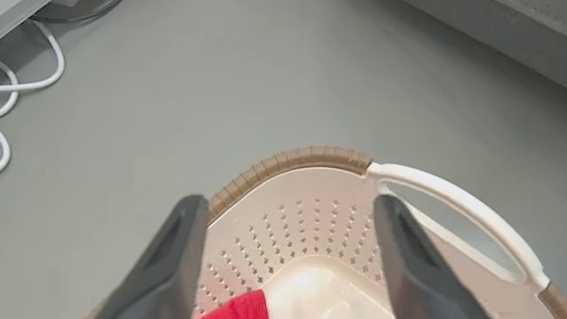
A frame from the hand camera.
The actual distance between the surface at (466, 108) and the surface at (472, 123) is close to 0.020 meters.
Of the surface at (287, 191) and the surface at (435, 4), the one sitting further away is the surface at (435, 4).
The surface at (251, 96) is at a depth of 0.485 meters.
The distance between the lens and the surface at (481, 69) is 0.480 meters.
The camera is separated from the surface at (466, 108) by 0.457 meters.
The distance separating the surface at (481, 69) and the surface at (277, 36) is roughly 0.237 meters.
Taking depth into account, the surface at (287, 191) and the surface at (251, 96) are 0.227 meters apart.
